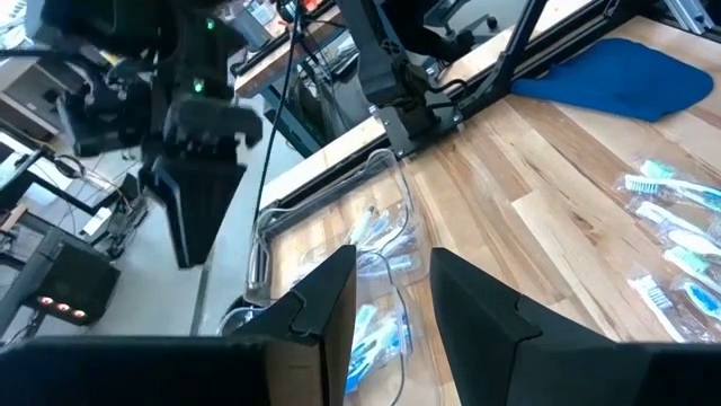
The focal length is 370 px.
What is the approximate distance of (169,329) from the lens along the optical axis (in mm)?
2353

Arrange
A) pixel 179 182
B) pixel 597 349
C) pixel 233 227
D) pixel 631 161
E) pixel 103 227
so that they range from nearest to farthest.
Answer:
1. pixel 597 349
2. pixel 179 182
3. pixel 631 161
4. pixel 233 227
5. pixel 103 227

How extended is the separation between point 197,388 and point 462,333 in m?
0.061

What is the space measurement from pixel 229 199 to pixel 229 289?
220.0 cm

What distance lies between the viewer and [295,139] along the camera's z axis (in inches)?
78.10

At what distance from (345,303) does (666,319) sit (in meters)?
0.372

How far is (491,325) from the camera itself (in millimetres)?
68

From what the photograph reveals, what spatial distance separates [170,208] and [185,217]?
0.098ft

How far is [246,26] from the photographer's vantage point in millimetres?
1675

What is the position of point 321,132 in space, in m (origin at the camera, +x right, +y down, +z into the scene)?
(-0.241, -0.429, 2.126)

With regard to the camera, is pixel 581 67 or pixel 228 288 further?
pixel 228 288

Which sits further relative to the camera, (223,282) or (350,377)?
(223,282)

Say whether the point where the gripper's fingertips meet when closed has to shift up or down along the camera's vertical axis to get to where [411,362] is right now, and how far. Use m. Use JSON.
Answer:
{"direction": "down", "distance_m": 0.163}

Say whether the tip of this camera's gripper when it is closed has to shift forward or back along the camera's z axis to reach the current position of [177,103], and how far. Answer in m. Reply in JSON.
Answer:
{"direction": "forward", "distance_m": 0.104}

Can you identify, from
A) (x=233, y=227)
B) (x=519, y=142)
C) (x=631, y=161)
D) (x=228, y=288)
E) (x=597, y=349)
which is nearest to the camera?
(x=597, y=349)

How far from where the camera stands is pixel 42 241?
2.938 m

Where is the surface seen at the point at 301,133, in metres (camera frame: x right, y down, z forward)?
(-0.319, -0.375, 1.887)

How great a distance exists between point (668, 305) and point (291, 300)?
1.283 feet

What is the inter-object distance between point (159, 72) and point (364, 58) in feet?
1.115

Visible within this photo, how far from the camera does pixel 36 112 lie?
4333 mm

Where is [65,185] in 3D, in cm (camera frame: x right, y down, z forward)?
(-314.2, -21.9, 381.3)

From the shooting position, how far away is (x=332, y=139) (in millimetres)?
2195

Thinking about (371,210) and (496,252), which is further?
(371,210)

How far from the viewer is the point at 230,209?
2.928 m

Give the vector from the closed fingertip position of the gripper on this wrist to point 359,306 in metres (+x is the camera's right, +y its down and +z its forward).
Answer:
(-0.015, 0.121, 0.404)

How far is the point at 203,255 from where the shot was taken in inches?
10.37

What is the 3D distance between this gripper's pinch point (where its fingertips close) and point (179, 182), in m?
0.198
